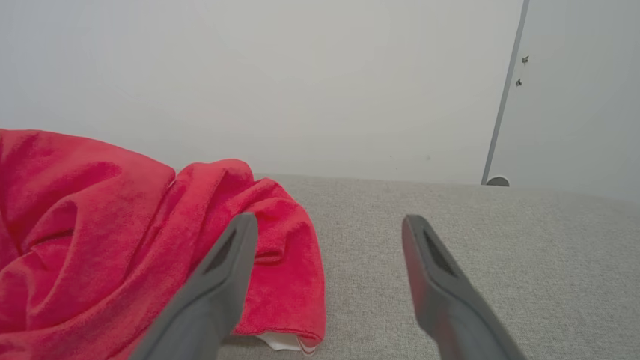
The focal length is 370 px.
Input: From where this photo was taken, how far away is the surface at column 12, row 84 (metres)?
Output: The camera is 0.641 metres from the surface at column 12, row 84.
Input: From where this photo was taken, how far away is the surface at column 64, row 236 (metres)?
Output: The camera is 0.188 metres from the surface at column 64, row 236.
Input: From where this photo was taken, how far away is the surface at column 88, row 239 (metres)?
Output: The camera is 0.172 metres from the surface at column 88, row 239.
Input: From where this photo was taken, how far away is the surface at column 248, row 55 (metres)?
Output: The camera is 0.579 metres from the surface at column 248, row 55.
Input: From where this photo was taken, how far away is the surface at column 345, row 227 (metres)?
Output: The camera is 0.352 metres from the surface at column 345, row 227.
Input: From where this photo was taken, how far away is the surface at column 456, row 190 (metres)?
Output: The camera is 0.434 metres from the surface at column 456, row 190.
